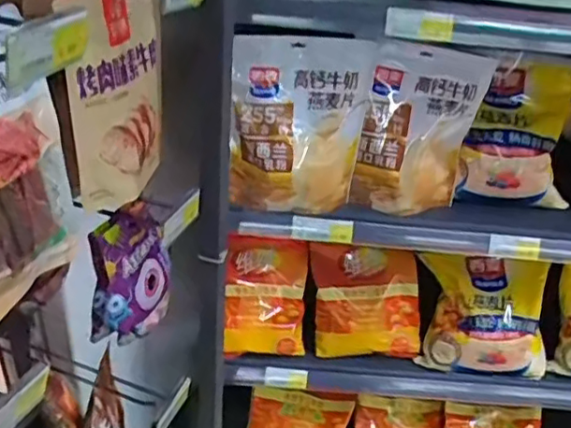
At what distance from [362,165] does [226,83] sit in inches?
14.39

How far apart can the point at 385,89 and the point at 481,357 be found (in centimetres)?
59.3

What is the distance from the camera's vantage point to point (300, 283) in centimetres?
122.4

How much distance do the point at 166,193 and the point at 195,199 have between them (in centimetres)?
8.4

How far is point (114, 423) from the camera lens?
3.141ft

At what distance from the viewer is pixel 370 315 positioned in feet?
4.042

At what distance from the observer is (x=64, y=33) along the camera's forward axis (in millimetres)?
438

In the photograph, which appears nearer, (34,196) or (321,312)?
(34,196)

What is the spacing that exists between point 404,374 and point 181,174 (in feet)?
2.240

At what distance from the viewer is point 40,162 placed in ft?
1.834

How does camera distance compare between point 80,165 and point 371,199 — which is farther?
point 371,199

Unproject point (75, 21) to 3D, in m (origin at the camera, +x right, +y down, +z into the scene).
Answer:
(-0.152, -0.139, 0.444)

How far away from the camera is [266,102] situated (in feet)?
2.969

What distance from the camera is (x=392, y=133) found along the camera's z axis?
98.3 cm

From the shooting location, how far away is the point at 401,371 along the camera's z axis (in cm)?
122.9

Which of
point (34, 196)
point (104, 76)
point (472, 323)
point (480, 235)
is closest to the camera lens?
point (34, 196)

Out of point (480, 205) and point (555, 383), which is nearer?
point (480, 205)

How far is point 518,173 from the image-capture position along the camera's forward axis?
3.432 ft

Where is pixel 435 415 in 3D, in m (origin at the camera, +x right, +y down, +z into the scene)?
(0.346, 0.465, 1.411)

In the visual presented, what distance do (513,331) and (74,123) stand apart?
3.039ft

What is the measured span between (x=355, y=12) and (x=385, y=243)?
1.254 feet

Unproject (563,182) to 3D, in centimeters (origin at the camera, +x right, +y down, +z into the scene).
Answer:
(50.1, -5.6, 110.2)

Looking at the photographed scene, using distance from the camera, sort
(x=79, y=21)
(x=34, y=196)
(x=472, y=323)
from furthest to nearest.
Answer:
(x=472, y=323), (x=34, y=196), (x=79, y=21)
